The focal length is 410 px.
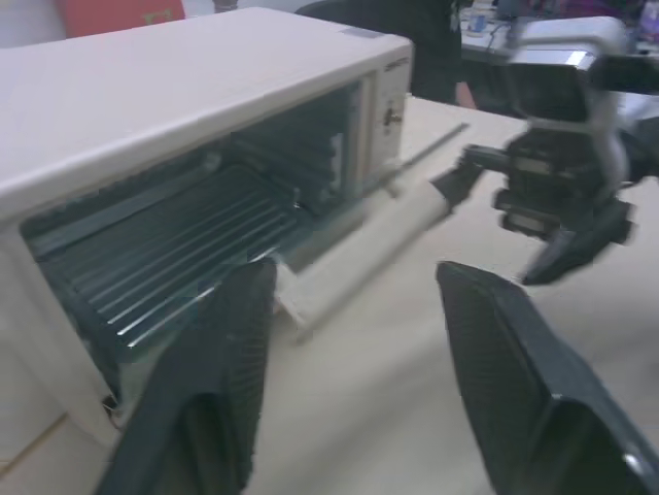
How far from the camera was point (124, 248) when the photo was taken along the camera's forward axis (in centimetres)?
33.7

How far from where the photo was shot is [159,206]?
1.260ft

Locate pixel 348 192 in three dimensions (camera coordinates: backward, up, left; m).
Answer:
(-0.380, 0.053, -0.018)

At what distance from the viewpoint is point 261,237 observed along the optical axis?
0.357 metres

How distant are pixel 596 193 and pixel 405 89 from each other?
0.573 ft

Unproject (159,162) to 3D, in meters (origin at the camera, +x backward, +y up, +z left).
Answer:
(-0.178, 0.038, 0.075)

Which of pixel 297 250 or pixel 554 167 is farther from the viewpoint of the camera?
pixel 297 250

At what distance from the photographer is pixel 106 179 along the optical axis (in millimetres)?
167

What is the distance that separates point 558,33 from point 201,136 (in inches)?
6.99

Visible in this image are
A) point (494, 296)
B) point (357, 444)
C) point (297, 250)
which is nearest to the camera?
point (494, 296)

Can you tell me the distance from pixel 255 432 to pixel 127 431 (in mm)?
23

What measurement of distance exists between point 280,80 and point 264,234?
0.516ft

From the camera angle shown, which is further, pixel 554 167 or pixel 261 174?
pixel 261 174

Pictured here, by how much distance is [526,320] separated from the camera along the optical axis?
69 mm

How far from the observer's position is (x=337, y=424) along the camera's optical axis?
0.258m

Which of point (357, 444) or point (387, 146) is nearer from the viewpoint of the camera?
point (357, 444)

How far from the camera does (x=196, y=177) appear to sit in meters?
0.418

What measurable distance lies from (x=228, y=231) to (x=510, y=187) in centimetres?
23.1

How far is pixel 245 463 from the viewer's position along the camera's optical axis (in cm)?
7.0

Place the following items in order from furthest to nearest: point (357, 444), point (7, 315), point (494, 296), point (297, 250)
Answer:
point (297, 250) → point (357, 444) → point (7, 315) → point (494, 296)

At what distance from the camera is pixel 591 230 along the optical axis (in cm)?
21.3

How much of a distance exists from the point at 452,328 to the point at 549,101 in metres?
0.171

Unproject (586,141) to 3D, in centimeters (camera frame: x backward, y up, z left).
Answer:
(-21.3, 5.7, -13.6)
